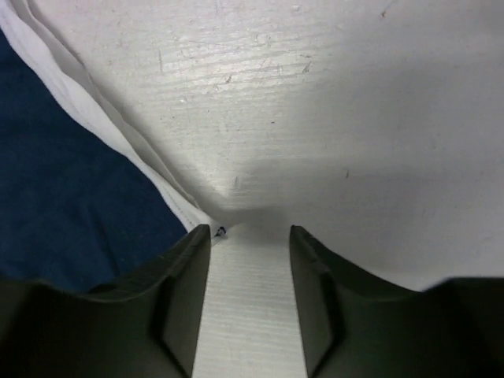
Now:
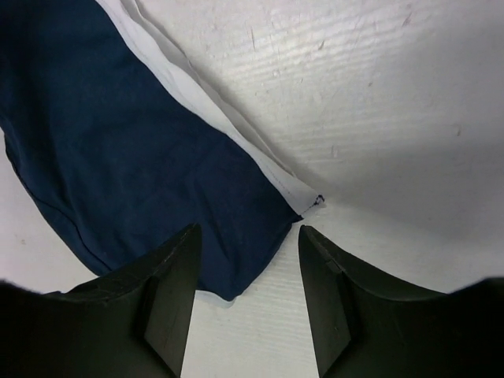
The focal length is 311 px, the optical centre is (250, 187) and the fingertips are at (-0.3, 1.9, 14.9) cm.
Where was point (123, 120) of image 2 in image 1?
[2, 128]
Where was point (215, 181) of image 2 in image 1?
[112, 206]
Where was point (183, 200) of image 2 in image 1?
[75, 225]
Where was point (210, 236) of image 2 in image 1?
[105, 265]
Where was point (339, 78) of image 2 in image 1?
[244, 113]
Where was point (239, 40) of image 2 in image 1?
[145, 61]
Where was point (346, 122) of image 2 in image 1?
[249, 156]
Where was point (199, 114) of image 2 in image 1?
[96, 133]
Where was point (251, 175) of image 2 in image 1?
[152, 202]
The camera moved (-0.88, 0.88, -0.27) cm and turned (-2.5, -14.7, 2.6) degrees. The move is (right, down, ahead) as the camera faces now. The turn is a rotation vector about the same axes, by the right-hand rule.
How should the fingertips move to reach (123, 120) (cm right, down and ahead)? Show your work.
Match in image 1: (2, 128)
Lens distortion: small, but the point shifts too little to triangulate reliably
Estimated depth ≈ 20.7 cm
Right of the camera = (x - centre x) · depth / focal length = (123 - 250) · 20.7 / 311 = -8.5 cm
Down from the camera = (y - centre y) · depth / focal length = (120 - 187) · 20.7 / 311 = -4.5 cm
From the fingertips = (right, down, depth) - fingertips = (-8.5, -4.5, 20.7) - (-0.3, 1.9, 14.9) = (-8.2, -6.4, 5.8) cm
Would the fingertips close on that exact spot? no
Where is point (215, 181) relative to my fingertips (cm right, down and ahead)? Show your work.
Match in image 1: (112, 206)
Lens distortion: small
Corrected for the turn = (112, 206) rotated by (2.5, 14.7, -2.6) degrees = (200, 195)
Shift in x = 200 - 215 = -15 px
Pixels from centre = 200 - 250 = -50 px
Depth = (focal length · move right - pixels from centre · move ahead) / shift = (311 · (-0.88) - (-50) · (-0.27)) / (-15) = (-273.68 - 13.5) / (-15) = -287.18 / (-15) = 19.1 cm
Right of the camera = (x - centre x) · depth / focal length = (215 - 250) · 19.1 / 311 = -2.1 cm
Down from the camera = (y - centre y) · depth / focal length = (181 - 187) · 19.1 / 311 = -0.4 cm
From the fingertips = (right, down, depth) - fingertips = (-2.1, -0.4, 19.1) - (-0.3, 1.9, 14.9) = (-1.8, -2.3, 4.2) cm
Would the fingertips close on that exact spot? no
